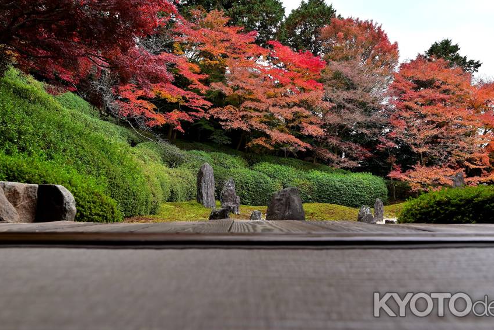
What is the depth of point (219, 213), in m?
5.945
